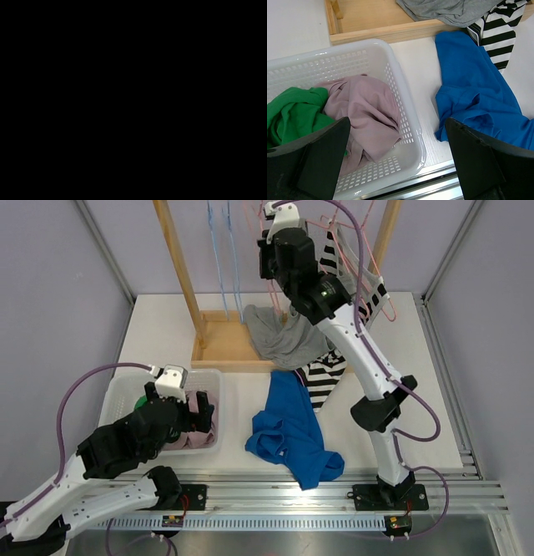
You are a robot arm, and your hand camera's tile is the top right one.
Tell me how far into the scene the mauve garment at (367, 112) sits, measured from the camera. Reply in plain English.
Close to 28.5 centimeters.
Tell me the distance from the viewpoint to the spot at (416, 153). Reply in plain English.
The camera is 27.6 centimeters from the spot at (416, 153).
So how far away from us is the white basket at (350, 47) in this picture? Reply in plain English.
The camera is 31.2 centimeters from the white basket at (350, 47).
